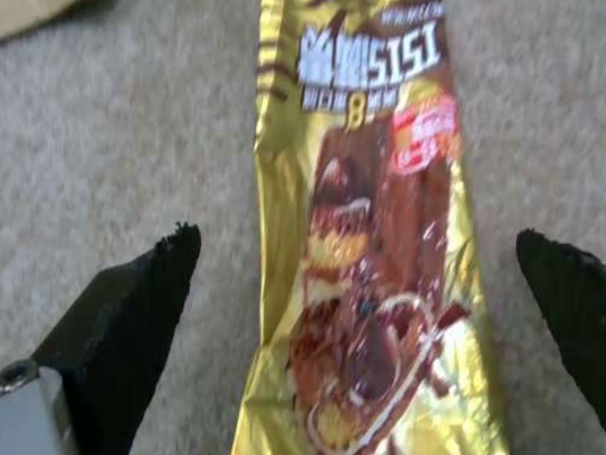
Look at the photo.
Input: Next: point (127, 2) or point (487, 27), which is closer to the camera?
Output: Point (487, 27)
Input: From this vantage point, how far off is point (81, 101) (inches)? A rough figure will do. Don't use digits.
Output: Six inches
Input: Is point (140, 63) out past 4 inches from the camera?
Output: Yes
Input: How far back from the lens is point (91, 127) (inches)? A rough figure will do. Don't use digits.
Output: Six inches
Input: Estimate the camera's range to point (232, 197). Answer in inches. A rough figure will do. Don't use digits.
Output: Five inches
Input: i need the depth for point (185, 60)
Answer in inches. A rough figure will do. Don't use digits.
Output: Six inches
